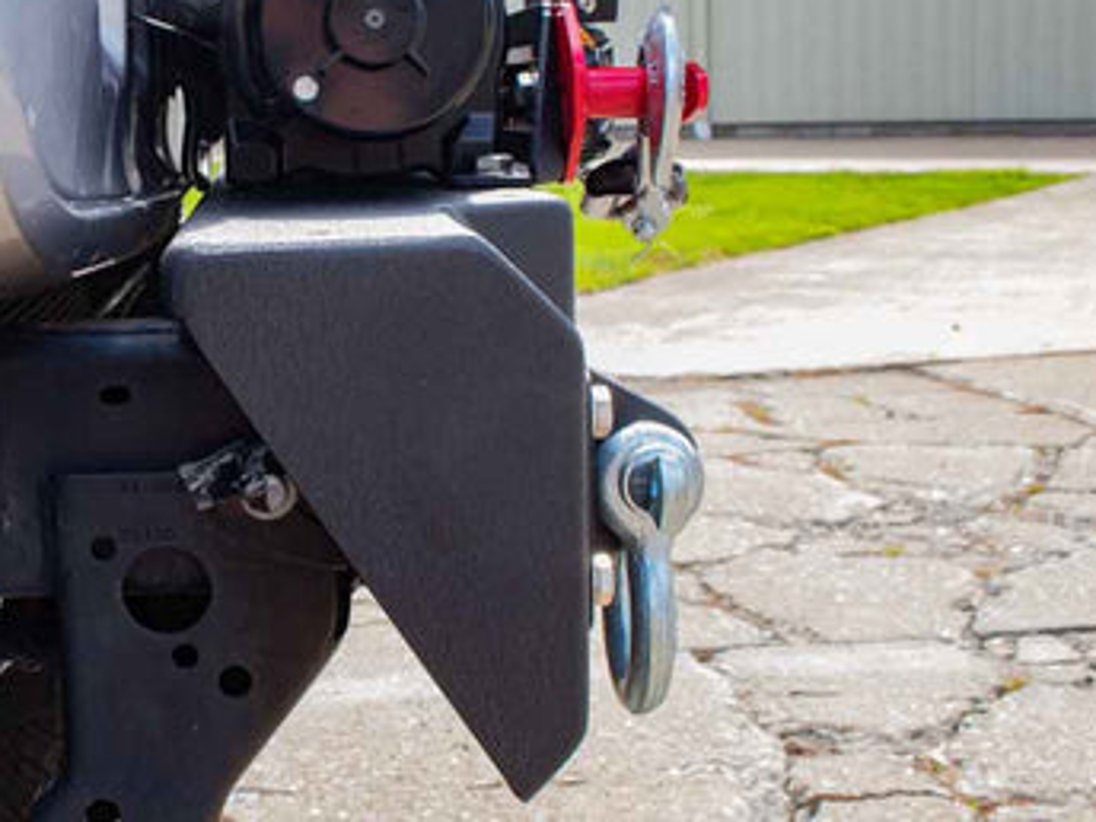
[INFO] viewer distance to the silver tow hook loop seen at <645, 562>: 4.5 ft
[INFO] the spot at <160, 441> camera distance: 4.7 ft
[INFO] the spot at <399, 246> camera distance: 4.3 ft
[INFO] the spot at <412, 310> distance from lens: 4.3 ft
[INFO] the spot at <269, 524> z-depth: 4.6 ft
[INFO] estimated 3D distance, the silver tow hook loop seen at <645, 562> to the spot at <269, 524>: 0.6 ft
